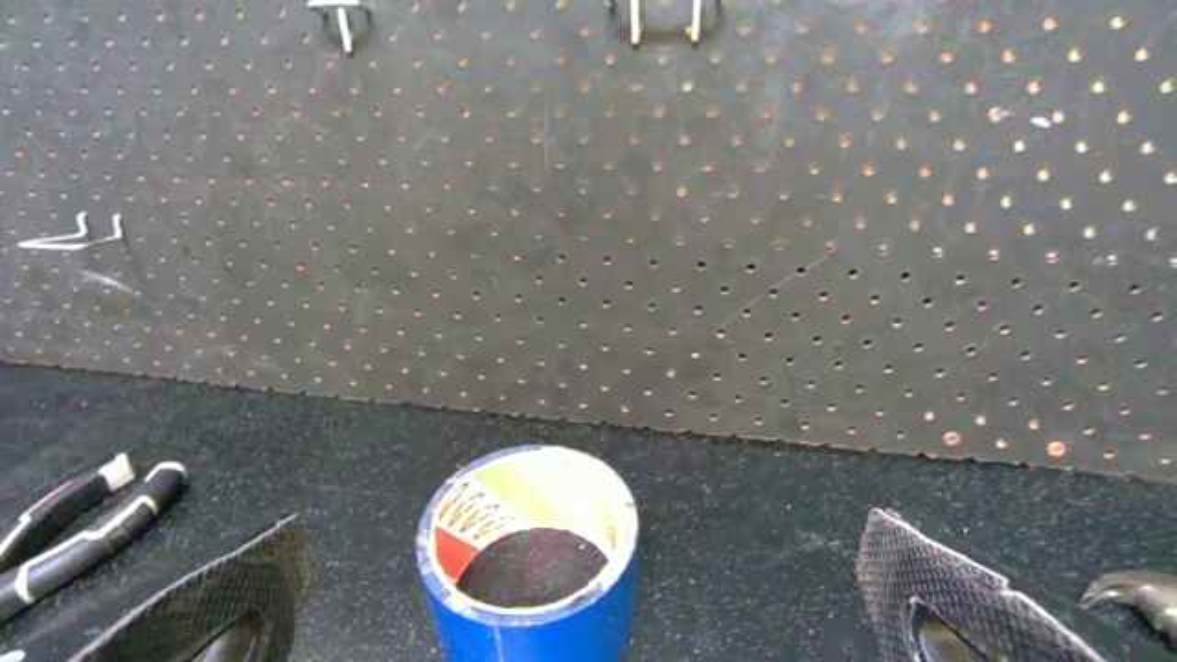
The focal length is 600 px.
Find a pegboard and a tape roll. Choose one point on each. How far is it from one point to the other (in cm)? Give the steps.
Pegboard: pixel (799, 230), depth ≈ 30.8 cm
Tape roll: pixel (537, 488), depth ≈ 29.1 cm
Gap across the image ≈ 18.4 cm
Depth gap = 30.8 - 29.1 = 1.7 cm
Straight-line distance = √(gap across the image² + depth gap²) = √(18.4² + 1.7²) = 18.5 cm
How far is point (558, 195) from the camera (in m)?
0.330
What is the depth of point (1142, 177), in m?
0.265
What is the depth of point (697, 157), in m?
0.306
